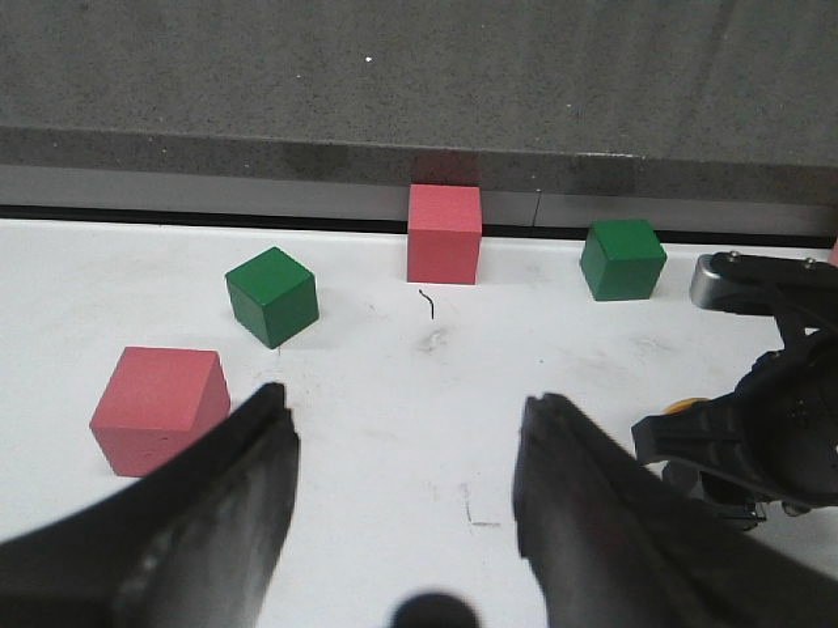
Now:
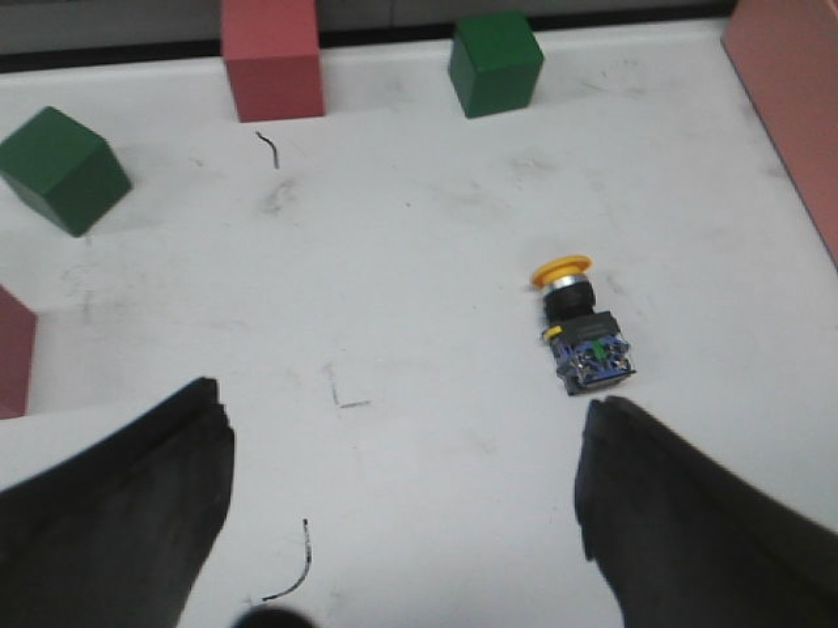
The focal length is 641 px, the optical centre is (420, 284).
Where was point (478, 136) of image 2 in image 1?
[604, 316]
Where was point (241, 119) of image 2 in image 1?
[408, 279]
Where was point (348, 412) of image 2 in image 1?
[479, 530]
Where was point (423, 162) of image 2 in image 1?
[556, 329]
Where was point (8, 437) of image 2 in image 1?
hidden
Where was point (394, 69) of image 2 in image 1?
[535, 257]
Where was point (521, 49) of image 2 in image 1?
[648, 246]
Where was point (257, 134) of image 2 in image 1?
[419, 291]
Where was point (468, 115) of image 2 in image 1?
[595, 298]
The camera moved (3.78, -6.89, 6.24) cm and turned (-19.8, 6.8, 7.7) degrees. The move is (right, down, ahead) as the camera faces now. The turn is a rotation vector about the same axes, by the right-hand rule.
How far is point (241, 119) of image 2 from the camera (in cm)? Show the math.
Match in image 1: (408, 279)
Lens distortion: small
Corrected for the turn = (408, 279) rotated by (19.8, -6.8, -7.7) degrees = (311, 54)
Disparity in x = 311 - 241 = 70 px
Pixels from centre = 311 - 420 = -109 px
Depth = (focal length * move right - pixels from centre * move ahead) / disparity = (641 * 3.78 - (-109) * 6.24) / 70 = (2422.98 - (-680.16)) / 70 = 3103.14 / 70 = 44.3 cm
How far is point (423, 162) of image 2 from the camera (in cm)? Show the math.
Match in image 1: (556, 329)
Lens distortion: small
Corrected for the turn = (556, 329) rotated by (19.8, -6.8, -7.7) degrees = (471, 90)
Disparity in y = 90 - 162 = -72 px
Pixels from centre = 90 - 284 = -194 px
Depth = (focal length * move down - pixels from centre * move ahead) / disparity = (641 * (-6.89) - (-194) * 6.24) / (-72) = (-4416.49 - (-1210.56)) / (-72) = -3205.93 / (-72) = 44.5 cm
